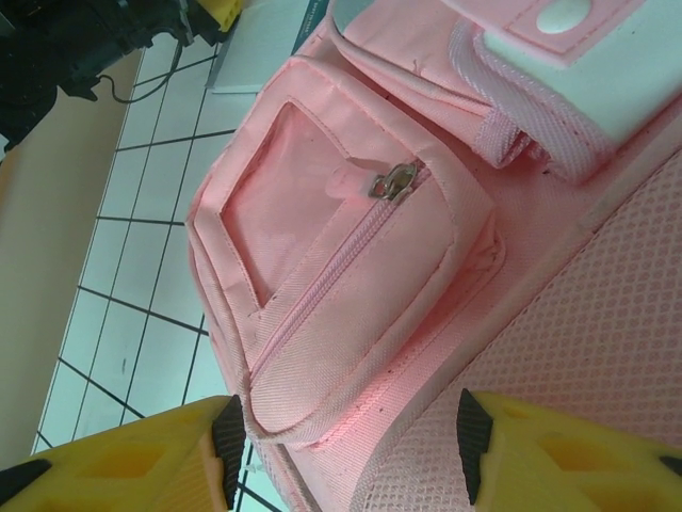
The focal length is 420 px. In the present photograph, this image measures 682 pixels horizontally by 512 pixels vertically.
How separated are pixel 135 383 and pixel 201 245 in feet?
0.984

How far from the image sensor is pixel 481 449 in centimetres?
7.8

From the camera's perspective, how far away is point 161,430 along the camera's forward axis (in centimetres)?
7.3

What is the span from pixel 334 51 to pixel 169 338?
327 millimetres

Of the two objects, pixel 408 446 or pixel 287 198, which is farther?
pixel 287 198

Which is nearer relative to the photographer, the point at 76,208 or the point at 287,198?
the point at 287,198

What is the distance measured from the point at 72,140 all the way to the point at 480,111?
645 mm

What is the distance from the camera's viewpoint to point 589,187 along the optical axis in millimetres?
121

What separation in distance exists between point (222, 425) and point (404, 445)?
54 millimetres

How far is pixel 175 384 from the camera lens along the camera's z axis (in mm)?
396

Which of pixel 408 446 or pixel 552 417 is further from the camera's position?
pixel 408 446

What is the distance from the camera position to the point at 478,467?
0.080 m

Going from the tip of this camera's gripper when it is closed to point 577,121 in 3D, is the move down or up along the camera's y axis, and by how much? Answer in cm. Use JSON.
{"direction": "up", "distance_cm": 7.1}

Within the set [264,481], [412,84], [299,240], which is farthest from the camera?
[264,481]

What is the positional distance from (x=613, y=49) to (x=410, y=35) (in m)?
0.073

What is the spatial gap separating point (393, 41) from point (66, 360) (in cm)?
59.3

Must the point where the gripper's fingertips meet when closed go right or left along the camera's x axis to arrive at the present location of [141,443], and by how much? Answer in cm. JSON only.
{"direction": "left", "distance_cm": 3.5}

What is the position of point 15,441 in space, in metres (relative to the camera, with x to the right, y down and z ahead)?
(-0.444, 0.246, 0.569)

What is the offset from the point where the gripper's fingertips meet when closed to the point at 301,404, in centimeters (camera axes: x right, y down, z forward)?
(-1.6, 1.5, 5.0)

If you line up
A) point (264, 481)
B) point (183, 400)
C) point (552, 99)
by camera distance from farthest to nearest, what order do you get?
point (183, 400), point (264, 481), point (552, 99)

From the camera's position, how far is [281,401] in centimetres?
14.8

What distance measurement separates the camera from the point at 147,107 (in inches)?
22.36

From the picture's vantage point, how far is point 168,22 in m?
0.368

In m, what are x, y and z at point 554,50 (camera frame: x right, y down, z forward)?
(0.058, -0.057, 0.113)

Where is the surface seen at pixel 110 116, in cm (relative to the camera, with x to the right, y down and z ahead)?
(-34.6, -21.6, 62.6)

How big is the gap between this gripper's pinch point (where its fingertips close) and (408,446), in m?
0.029

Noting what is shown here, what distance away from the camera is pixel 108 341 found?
0.495 m
